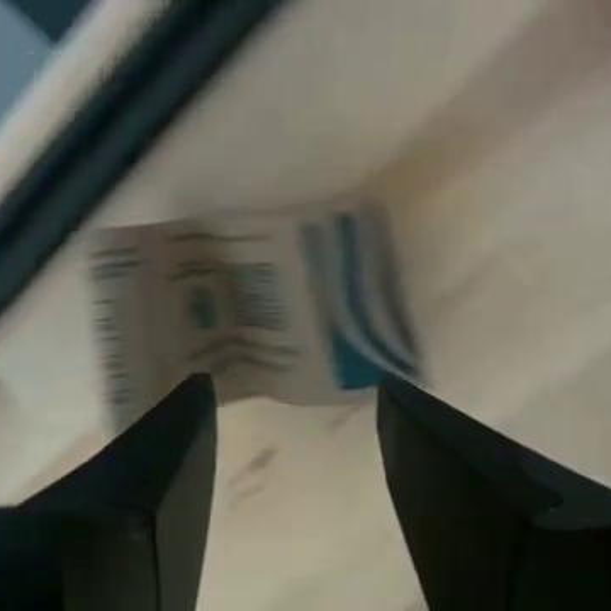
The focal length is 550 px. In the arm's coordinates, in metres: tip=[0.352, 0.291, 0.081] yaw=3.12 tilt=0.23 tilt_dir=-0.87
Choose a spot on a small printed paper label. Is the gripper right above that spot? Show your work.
Small printed paper label: at (243, 323)
Spot straight below the gripper: (318, 347)
Offset right in the image: about -0.023 m
Offset up in the image: about 0.007 m
Image right, in the arm's axes = (cos(yaw), sin(yaw)) = (cos(3.12), sin(3.12)) = (-1.000, 0.022)
Image up, in the arm's axes = (-sin(yaw), cos(yaw)) = (-0.022, -1.000)
Move = offset right * image right + offset up * image up = -0.023 * (-1.000, 0.022) + 0.007 * (-0.022, -1.000) = (0.023, -0.008) m
New position = tip + move = (0.352, 0.291) + (0.023, -0.008) = (0.375, 0.283) m
Length of the move = sqrt(0.023^2 + (-0.008)^2) = 0.024 m
Lined up (within 0.02 m)? 0.024 >= 0.02, so no
